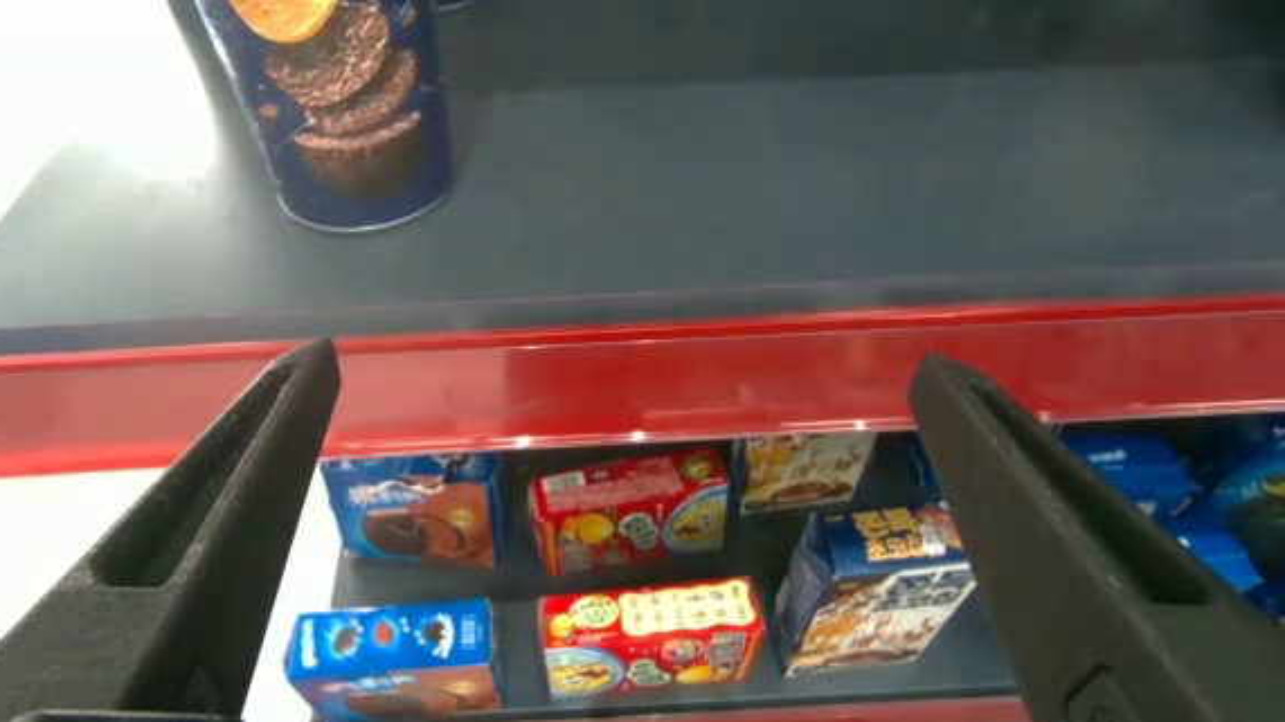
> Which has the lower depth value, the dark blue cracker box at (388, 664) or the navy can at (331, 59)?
the navy can
